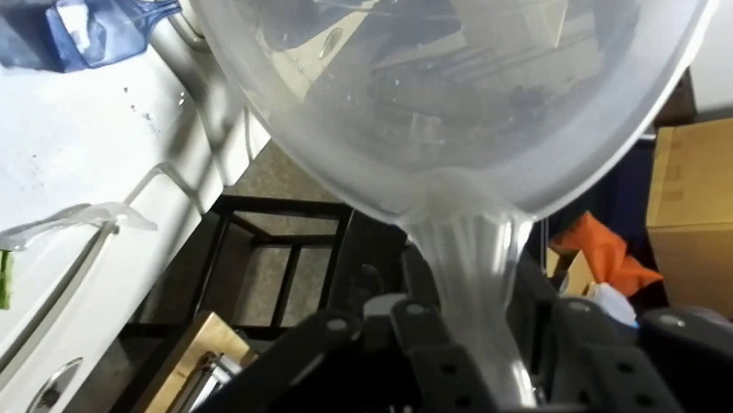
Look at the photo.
Q1. Can you tell how much farther the camera is from the surface at column 712, row 73 than from the surface at column 659, row 237 in centimeters? A rough figure will do. Don't use digits.
A1. Forty-three centimetres.

Q2. Ranking the pan near column 448, row 70 and the surface at column 51, row 12 by distance from the camera, which comes out farther?
A2. The surface at column 51, row 12.

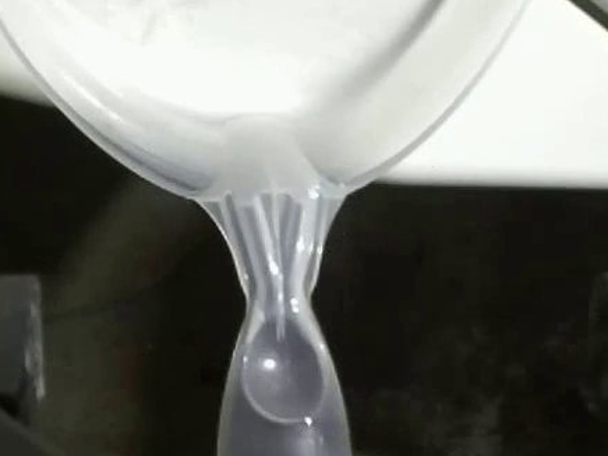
Q3. Can you tell how much farther the camera is from the surface at column 499, row 357 than from the surface at column 346, row 127 in centimeters? A rough figure will do. Don't use digits.
A3. One hundred twelve centimetres.

Q4. Ranking the surface at column 391, row 152 and the surface at column 357, row 287 by distance from the camera, which comes out farther?
A4. The surface at column 357, row 287.

